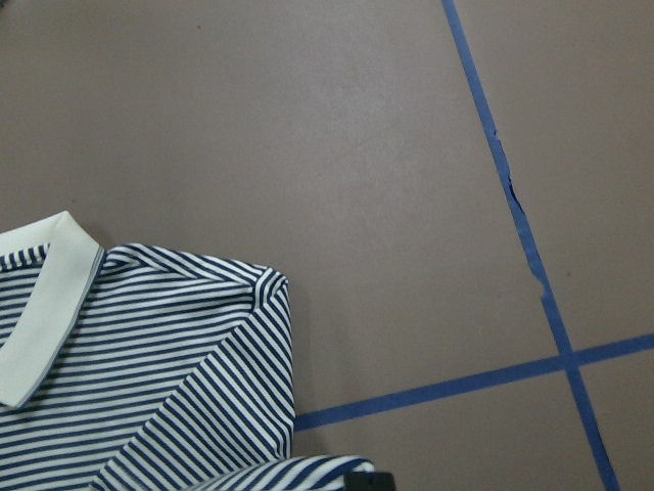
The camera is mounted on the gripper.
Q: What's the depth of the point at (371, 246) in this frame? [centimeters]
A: About 34.6 centimeters
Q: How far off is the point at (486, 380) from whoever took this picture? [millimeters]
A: About 319 millimeters
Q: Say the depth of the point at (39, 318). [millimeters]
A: About 316 millimeters
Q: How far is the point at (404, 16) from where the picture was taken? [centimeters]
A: About 40.6 centimeters
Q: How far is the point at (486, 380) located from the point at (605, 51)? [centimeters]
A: About 29.6 centimeters
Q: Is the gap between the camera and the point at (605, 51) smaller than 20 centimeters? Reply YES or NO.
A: NO
